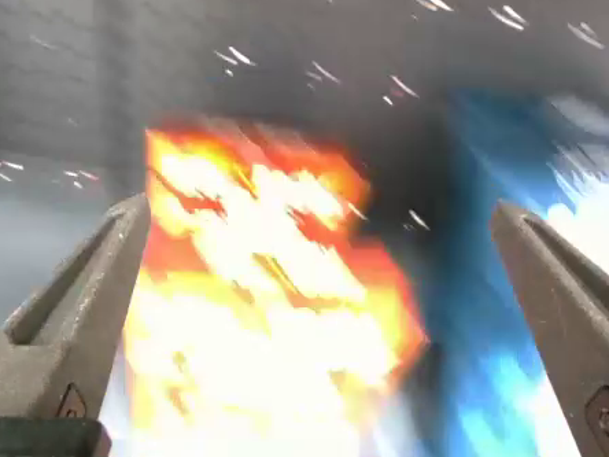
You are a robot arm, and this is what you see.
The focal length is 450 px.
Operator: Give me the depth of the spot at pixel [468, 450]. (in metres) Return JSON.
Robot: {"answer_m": 0.322}
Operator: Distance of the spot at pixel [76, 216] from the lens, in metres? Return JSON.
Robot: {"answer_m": 0.452}
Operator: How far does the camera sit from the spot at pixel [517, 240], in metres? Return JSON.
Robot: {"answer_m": 0.109}
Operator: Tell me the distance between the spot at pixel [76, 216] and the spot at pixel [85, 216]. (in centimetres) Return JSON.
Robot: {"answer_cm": 0.9}
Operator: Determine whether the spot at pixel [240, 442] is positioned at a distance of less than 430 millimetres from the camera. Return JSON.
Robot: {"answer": true}
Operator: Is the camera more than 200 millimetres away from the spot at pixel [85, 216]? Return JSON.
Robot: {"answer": true}
